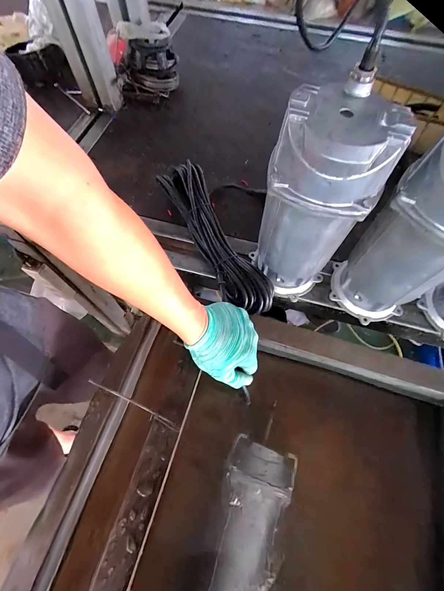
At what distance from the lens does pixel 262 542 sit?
0.424 m

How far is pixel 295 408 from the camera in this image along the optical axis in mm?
579

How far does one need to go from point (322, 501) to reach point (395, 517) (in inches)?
4.74

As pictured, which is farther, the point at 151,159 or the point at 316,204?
the point at 151,159

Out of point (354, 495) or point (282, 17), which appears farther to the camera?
point (282, 17)

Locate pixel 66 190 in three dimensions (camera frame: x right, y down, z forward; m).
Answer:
(-0.116, -0.078, 0.204)

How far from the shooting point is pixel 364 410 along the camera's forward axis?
1.782 feet

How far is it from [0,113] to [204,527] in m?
0.603

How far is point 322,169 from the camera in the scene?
266 mm

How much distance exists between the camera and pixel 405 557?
44.9 cm

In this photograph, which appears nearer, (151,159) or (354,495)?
(354,495)

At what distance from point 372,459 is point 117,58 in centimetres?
110.8

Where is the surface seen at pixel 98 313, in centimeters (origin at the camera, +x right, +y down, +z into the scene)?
(-45.8, 6.6, 101.6)

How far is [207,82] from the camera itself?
879 mm

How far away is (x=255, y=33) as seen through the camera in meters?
1.042

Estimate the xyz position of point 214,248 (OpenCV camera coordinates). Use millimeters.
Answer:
(-14, -85, 497)

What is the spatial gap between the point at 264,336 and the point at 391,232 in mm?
247

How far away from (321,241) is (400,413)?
1.298ft

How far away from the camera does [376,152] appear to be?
0.827ft

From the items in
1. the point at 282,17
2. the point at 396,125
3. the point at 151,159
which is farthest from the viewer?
the point at 282,17

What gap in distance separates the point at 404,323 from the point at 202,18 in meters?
1.277

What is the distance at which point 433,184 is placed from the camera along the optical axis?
27.0cm

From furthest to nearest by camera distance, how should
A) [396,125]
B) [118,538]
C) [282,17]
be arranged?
1. [282,17]
2. [118,538]
3. [396,125]
